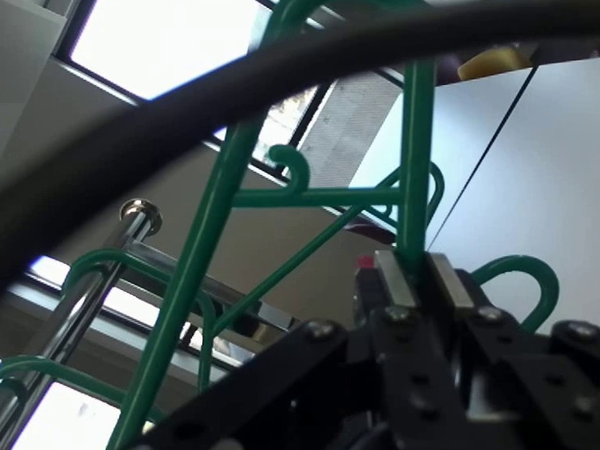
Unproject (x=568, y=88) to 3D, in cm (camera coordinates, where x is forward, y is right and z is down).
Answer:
(162.6, 81.1, -41.3)

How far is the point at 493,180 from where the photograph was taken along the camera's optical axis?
1.787 m

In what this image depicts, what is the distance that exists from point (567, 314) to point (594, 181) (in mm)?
352

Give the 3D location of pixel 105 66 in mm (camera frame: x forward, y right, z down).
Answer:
(3642, -1303, -1060)

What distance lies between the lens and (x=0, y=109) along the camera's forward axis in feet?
7.399

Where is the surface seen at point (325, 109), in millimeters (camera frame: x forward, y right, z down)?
(3978, 189, -848)

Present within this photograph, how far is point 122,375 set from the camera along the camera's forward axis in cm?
400.1

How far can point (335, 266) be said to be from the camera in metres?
3.819

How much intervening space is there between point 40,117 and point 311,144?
1823 mm

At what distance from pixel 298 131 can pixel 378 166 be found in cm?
101.6

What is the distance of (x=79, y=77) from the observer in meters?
3.447

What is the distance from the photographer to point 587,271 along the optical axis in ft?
3.927

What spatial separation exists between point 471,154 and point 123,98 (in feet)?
7.912

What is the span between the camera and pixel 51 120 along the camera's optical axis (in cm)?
347.3

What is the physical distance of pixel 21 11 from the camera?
1996 millimetres

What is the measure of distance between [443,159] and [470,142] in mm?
188

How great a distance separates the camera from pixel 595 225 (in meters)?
1.238

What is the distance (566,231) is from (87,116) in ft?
10.010

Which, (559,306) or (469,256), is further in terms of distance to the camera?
(469,256)

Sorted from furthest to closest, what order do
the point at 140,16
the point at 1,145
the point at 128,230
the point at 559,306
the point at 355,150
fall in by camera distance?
the point at 355,150, the point at 140,16, the point at 1,145, the point at 559,306, the point at 128,230

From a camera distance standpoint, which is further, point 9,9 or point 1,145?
point 1,145

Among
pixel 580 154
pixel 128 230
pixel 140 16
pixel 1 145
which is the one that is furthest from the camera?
pixel 140 16

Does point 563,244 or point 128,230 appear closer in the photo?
point 128,230
